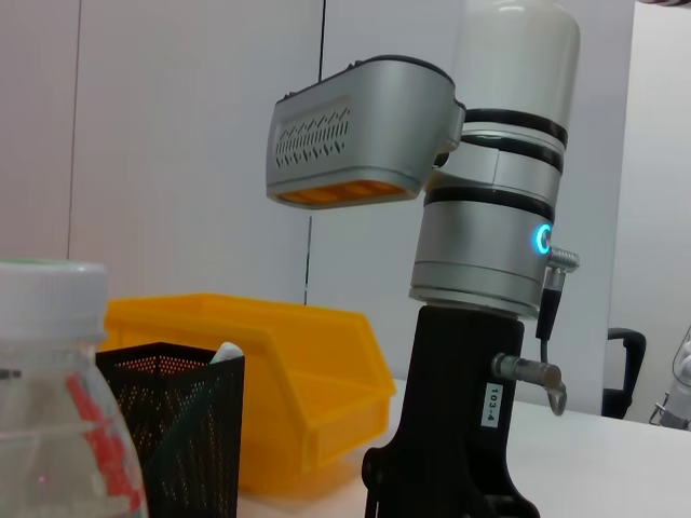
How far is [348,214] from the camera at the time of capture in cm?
90.8

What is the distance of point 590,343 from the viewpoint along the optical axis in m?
0.790

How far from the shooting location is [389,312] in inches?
34.96

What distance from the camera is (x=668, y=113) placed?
217.2cm

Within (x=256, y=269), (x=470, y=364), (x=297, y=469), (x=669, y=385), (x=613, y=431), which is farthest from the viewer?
(x=669, y=385)

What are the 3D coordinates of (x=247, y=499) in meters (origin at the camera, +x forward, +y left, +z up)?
(0.463, 0.063, -0.166)

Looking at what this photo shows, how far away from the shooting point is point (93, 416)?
6.38 inches

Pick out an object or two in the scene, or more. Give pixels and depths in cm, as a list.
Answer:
- pen holder [174,433]: 35.4 cm

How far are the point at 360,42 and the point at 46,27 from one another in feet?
1.467

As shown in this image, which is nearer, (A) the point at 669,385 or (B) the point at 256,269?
(B) the point at 256,269

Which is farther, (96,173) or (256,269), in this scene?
(256,269)

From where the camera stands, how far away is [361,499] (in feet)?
1.557

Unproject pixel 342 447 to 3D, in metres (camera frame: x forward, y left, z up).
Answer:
(0.479, -0.003, -0.135)

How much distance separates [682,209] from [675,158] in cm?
17.1

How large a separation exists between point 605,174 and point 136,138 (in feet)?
1.734

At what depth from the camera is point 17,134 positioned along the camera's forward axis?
0.543m

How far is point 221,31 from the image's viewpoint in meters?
0.748

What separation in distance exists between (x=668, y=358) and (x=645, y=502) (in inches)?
74.56
